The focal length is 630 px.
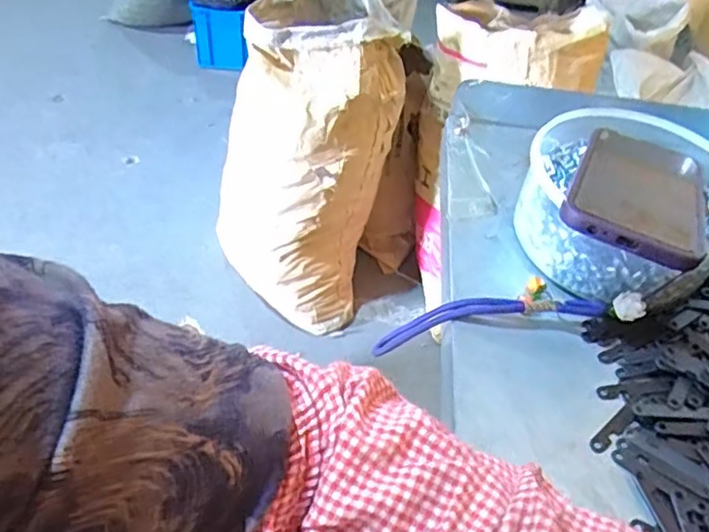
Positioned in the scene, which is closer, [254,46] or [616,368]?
[616,368]

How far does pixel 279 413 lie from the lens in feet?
0.829

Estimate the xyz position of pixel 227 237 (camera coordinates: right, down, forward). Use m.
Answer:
(-0.304, -0.067, 1.505)

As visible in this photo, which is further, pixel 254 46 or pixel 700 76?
pixel 700 76

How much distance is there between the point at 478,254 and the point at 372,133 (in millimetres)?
820

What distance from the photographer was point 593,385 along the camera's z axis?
0.394 m

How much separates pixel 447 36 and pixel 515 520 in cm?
118.6

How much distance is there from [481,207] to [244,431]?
12.53 inches

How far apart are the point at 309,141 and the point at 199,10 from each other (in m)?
1.252

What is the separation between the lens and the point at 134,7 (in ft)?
7.934

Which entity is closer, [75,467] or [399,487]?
[75,467]

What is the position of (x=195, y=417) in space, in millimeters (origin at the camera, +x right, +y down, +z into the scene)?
(-56, 53, 220)

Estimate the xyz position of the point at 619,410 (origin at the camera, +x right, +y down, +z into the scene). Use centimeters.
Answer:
(15.9, 8.7, 38.1)

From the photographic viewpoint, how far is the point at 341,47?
1138 millimetres

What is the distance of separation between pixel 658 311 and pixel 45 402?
0.383 metres

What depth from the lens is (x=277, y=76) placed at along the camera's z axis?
3.970 ft

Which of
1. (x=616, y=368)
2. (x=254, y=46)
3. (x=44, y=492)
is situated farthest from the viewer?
(x=254, y=46)

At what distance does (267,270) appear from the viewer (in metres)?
1.361

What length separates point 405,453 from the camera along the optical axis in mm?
260

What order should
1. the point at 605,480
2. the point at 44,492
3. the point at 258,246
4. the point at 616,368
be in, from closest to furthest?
the point at 44,492 → the point at 605,480 → the point at 616,368 → the point at 258,246

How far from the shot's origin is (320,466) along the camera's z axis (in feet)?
0.844

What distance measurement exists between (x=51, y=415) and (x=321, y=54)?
41.43 inches

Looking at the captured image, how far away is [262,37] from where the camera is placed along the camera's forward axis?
119.2 centimetres
